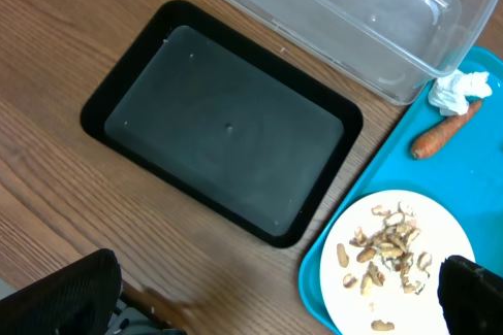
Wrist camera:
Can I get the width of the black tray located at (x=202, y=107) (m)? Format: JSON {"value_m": 0.190}
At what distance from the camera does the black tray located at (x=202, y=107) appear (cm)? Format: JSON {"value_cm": 39.9}
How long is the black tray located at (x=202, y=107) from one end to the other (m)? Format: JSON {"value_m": 0.274}
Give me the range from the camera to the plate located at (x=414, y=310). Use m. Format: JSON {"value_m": 0.383}
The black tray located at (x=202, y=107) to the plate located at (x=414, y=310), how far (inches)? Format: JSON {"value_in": 13.4}
